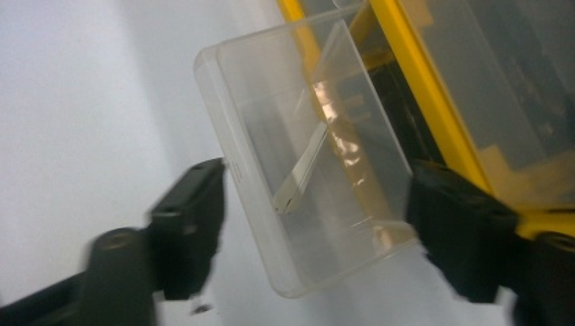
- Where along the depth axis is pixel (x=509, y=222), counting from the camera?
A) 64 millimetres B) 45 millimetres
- A
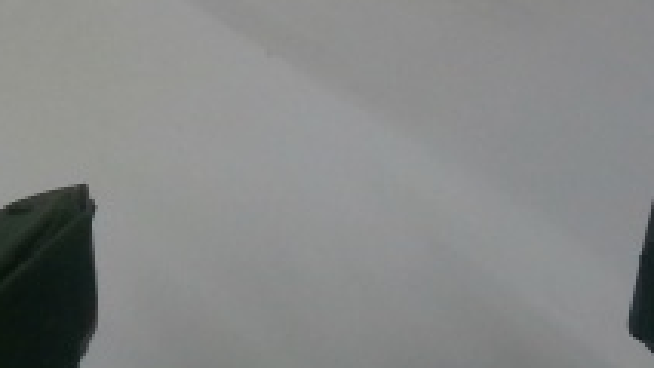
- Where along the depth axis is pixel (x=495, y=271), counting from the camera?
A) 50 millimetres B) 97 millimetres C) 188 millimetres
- C
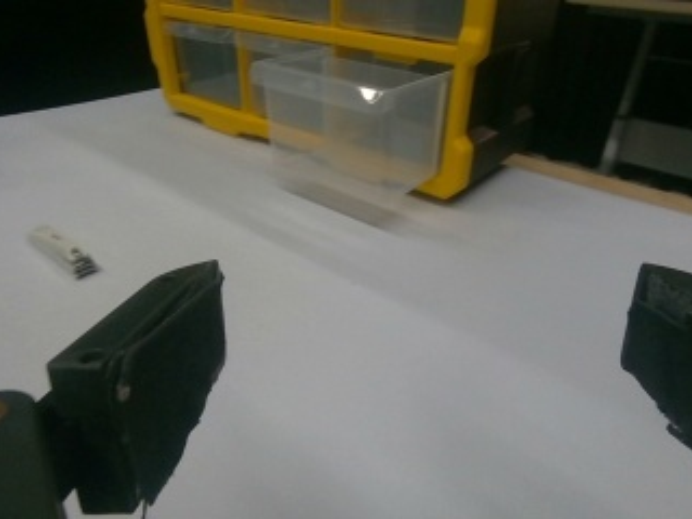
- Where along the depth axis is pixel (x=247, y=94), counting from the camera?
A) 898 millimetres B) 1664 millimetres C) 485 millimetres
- C
